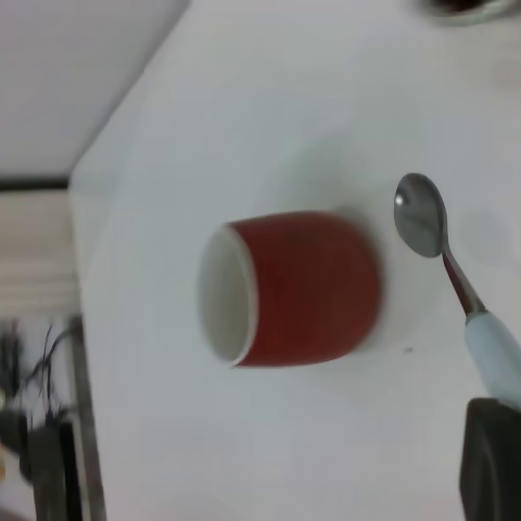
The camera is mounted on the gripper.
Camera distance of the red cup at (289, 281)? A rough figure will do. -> ~349 mm
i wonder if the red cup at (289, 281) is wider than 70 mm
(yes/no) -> Yes
